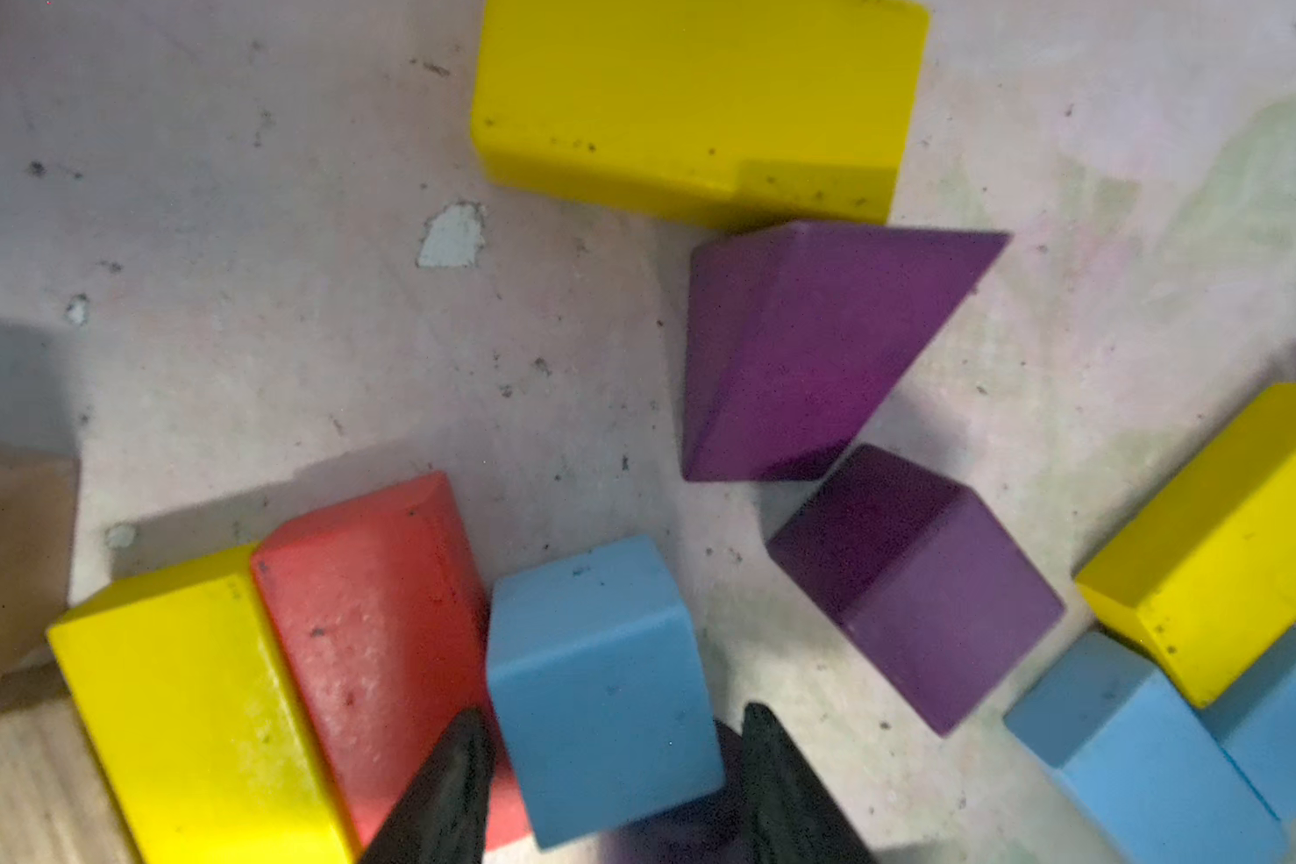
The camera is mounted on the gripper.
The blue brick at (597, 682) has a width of 3 cm.
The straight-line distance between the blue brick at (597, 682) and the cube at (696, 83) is 8 cm.
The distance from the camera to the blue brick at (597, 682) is 8 cm.
